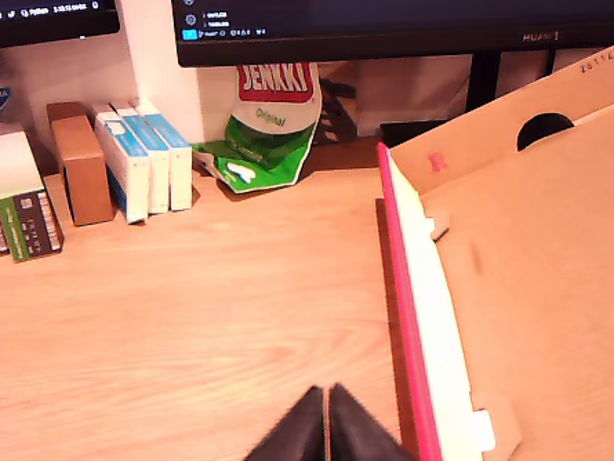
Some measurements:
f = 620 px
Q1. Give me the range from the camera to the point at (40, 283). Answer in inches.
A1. Its depth is about 16.2 inches.

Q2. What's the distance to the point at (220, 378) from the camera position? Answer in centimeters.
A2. I'd estimate 32.3 centimeters.

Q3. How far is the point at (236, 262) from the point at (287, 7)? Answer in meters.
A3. About 0.191 meters apart.

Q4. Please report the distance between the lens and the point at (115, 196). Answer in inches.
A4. That's 20.2 inches.

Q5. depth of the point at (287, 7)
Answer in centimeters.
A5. About 46.6 centimeters.

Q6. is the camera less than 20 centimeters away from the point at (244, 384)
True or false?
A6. False.

